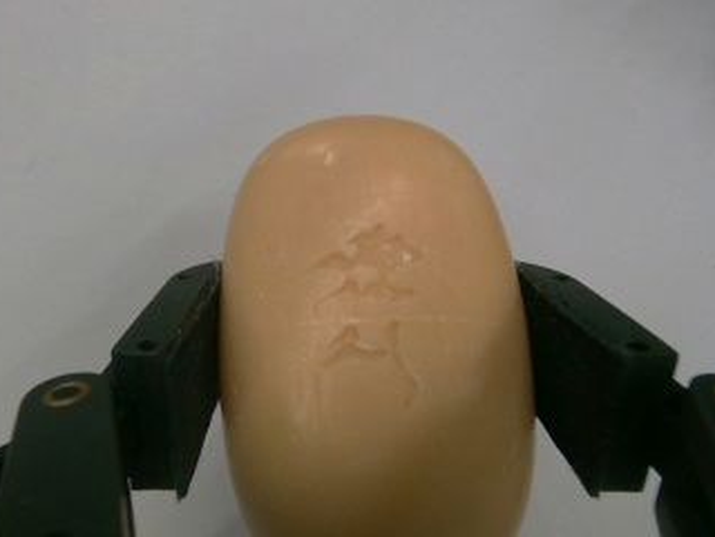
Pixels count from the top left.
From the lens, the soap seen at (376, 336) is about 7.4 centimeters away.
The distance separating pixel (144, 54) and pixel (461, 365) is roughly 19.7 centimeters.
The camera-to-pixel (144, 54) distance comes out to 20.1 centimeters.
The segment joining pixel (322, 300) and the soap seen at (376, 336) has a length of 1.0 centimeters.
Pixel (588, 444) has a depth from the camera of 7.5 centimeters.
